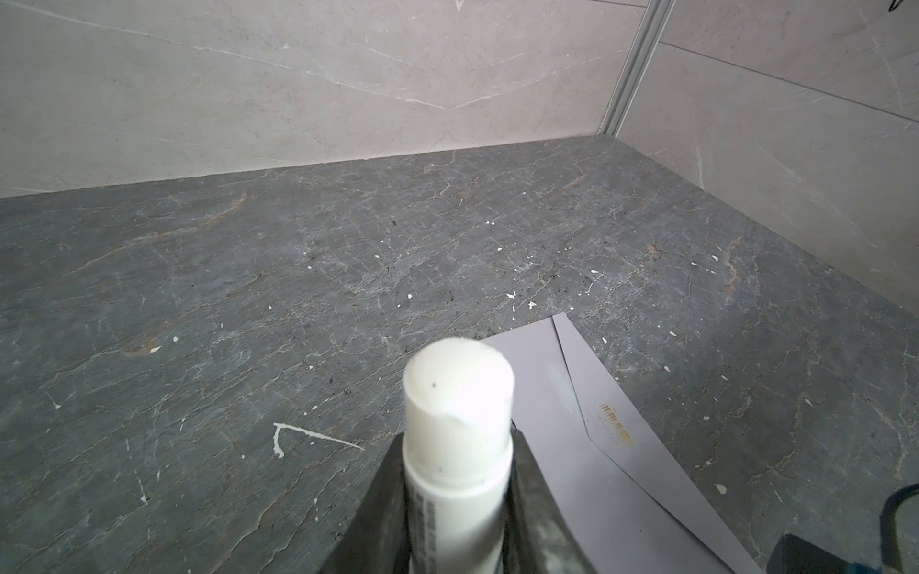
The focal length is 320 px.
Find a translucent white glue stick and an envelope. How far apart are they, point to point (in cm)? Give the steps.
Translucent white glue stick: pixel (461, 477), depth ≈ 6.2 cm
Envelope: pixel (643, 521), depth ≈ 22.4 cm
Difference in the image plane ≈ 17.9 cm
Depth difference = 22.4 - 6.2 = 16.2 cm
Total distance = √(difference in the image plane² + depth difference²) = √(17.9² + 16.2²) = 24.1 cm
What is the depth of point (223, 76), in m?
0.412
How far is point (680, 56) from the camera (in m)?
0.651
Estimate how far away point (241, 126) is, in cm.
45.2
